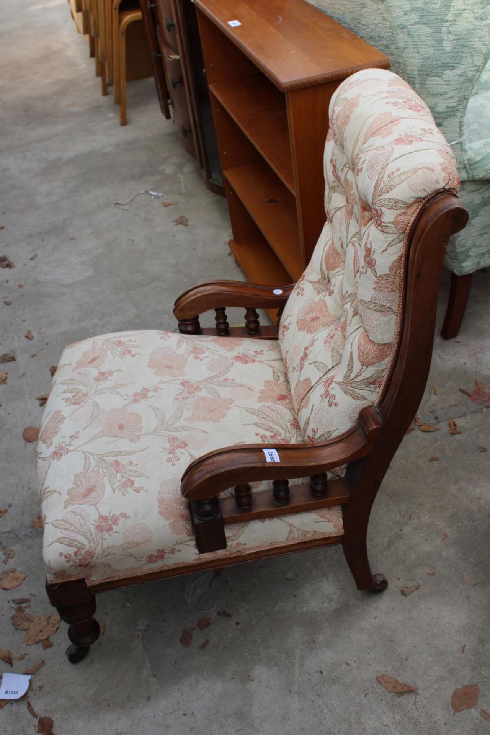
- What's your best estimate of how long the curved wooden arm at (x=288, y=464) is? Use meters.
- 0.35 m
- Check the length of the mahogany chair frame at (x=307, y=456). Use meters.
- 1.03 m
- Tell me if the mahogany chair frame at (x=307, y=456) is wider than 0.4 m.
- yep
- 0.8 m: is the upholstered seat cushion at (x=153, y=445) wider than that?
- nope
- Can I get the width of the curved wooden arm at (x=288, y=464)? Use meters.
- 0.06 m
